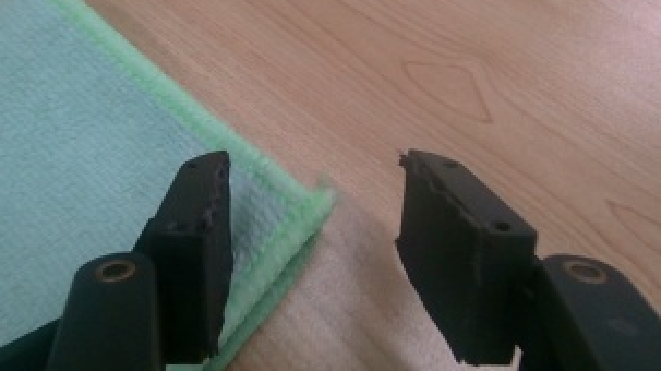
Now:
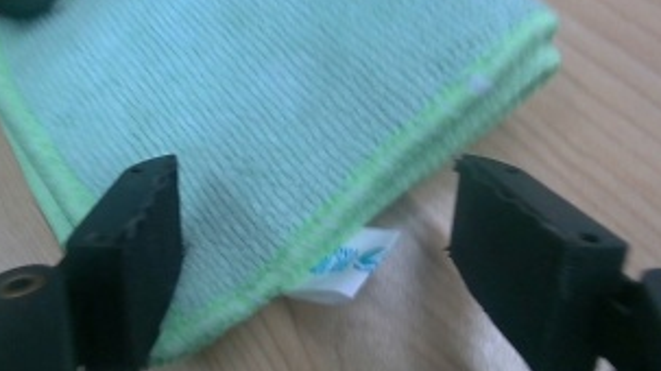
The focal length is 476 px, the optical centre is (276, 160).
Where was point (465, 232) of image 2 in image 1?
on the gripper
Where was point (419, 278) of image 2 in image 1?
moved
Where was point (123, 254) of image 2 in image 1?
on the gripper
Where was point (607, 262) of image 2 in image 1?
on the gripper
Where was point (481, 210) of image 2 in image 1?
on the gripper
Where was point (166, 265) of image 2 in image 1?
on the gripper
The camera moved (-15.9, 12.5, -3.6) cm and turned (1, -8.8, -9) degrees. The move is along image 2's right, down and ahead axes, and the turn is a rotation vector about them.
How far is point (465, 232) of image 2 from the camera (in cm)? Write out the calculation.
Match in image 1: it moves with the camera, so can't triangulate
Depth by eye ≈ 8.8 cm
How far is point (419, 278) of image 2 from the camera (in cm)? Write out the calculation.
Match in image 1: it moved, so can't triangulate
Depth by eye ≈ 11.1 cm
